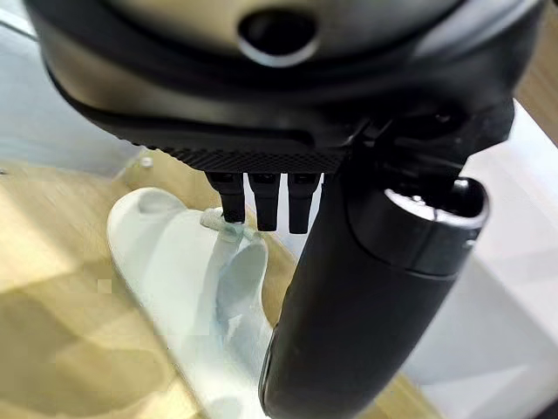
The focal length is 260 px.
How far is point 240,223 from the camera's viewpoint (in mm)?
168

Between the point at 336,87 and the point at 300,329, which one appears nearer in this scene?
the point at 336,87

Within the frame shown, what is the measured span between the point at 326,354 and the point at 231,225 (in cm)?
11.9

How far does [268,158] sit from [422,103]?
39mm

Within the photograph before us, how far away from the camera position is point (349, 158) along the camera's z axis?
6.2 centimetres

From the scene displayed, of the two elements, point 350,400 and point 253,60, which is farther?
point 350,400

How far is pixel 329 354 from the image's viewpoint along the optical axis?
78 millimetres

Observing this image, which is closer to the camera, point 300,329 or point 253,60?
point 253,60

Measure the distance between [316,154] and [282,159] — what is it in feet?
0.03

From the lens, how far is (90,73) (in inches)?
1.94

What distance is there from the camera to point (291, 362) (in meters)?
0.09

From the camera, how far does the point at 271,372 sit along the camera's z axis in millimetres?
97

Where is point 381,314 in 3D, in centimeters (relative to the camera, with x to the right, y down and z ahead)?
(2.3, 2.4, 6.7)

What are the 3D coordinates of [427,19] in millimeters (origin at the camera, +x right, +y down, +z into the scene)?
(23, -34, 44)

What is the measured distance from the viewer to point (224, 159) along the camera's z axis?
75 millimetres

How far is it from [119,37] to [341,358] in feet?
0.29

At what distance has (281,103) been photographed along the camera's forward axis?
0.05m

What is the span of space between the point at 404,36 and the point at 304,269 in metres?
0.06

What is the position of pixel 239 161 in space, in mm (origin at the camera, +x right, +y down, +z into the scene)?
(-15, -17, 76)

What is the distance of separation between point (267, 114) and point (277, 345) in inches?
2.92

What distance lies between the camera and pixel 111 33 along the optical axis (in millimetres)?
44
